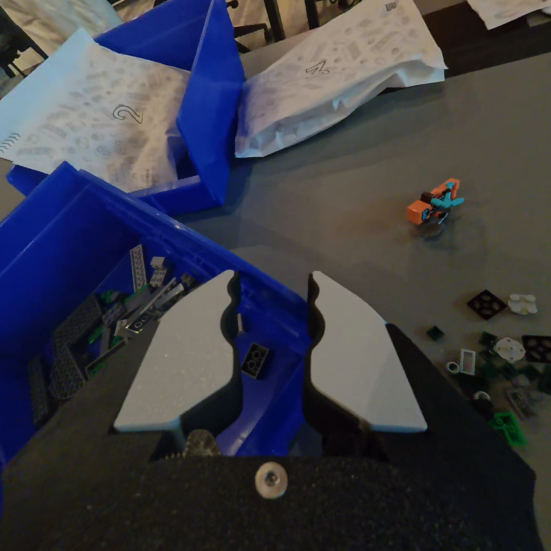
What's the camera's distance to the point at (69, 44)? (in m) 0.388 meters
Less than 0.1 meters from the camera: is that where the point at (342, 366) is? Yes
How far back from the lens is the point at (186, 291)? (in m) 0.263 meters
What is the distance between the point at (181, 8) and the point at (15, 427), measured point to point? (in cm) 51.4 centimeters
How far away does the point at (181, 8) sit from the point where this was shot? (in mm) 386 millimeters
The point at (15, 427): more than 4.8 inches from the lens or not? Yes
